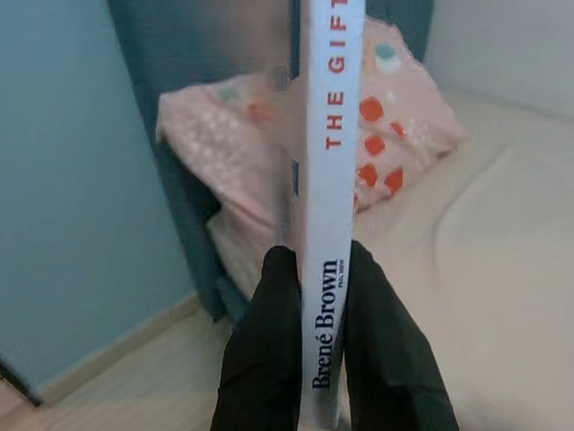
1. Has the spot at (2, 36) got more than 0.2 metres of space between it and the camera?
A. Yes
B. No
A. Yes
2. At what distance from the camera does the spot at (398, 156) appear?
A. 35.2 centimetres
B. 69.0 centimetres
B. 69.0 centimetres
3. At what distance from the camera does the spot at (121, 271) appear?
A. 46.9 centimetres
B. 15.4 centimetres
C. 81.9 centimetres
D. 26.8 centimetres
C. 81.9 centimetres
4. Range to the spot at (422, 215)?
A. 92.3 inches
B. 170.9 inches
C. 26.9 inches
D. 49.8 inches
C. 26.9 inches
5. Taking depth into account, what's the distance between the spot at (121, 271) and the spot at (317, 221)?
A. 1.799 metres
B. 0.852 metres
B. 0.852 metres
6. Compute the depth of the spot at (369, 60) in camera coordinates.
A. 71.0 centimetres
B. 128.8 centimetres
A. 71.0 centimetres
